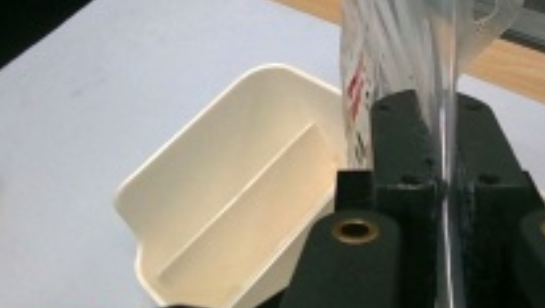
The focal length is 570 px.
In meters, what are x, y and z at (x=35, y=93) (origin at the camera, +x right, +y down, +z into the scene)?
(-0.219, -0.059, 0.584)

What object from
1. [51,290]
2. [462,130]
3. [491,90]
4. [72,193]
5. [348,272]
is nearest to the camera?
[348,272]

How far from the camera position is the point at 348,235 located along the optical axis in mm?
73

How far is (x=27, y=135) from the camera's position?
547 millimetres

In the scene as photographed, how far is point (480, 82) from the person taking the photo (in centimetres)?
40.0

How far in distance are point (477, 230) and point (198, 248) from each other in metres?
0.270

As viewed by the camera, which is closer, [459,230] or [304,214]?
[459,230]

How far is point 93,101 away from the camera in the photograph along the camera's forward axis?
1.790 ft

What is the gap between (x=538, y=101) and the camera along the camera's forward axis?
0.392m

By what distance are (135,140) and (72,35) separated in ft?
0.659

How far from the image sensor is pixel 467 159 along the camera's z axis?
0.081 metres

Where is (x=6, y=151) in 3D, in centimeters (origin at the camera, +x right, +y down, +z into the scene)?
(-22.5, -0.4, 54.3)

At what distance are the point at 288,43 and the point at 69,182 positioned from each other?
0.208 meters

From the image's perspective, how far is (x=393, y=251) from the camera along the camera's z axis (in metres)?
0.067

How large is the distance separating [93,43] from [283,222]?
0.337m

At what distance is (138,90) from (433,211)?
48.0cm

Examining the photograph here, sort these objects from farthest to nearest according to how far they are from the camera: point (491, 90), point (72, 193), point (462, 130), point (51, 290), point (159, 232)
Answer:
1. point (72, 193)
2. point (51, 290)
3. point (491, 90)
4. point (159, 232)
5. point (462, 130)

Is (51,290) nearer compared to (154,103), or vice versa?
(51,290)

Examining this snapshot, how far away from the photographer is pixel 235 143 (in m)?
0.366

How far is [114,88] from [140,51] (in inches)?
1.88

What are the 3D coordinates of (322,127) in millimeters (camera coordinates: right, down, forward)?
(32, -16, 353)

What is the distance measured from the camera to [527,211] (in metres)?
0.074
